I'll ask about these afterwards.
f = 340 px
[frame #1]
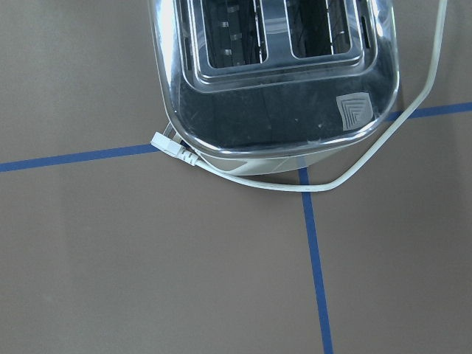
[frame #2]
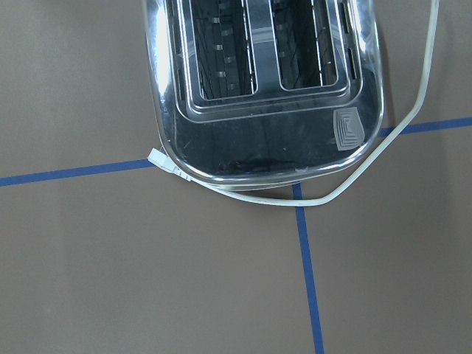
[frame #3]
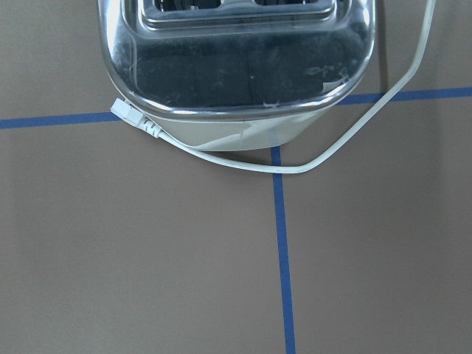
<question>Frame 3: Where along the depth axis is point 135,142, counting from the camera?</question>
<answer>36.9 cm.</answer>
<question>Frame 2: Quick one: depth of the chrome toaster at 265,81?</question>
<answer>22.5 cm.</answer>
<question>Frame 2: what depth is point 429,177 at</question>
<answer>40.3 cm.</answer>
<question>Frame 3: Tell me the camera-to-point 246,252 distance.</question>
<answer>36.6 cm.</answer>
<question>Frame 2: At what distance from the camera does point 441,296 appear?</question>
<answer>39.4 cm.</answer>
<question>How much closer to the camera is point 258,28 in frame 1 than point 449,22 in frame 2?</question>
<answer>19.0 cm.</answer>
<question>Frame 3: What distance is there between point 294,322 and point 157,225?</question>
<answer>17.9 cm.</answer>
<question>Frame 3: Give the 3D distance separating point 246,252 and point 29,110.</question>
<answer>28.1 cm.</answer>
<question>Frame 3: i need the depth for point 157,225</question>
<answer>36.6 cm.</answer>
